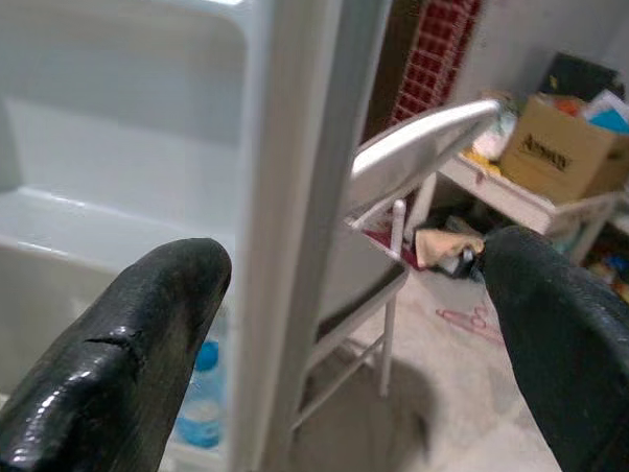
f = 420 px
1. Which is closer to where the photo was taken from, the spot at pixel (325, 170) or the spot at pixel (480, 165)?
The spot at pixel (325, 170).
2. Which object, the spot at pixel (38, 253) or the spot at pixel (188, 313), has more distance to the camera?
The spot at pixel (38, 253).
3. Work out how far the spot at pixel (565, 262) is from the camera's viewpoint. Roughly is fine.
About 0.08 metres.
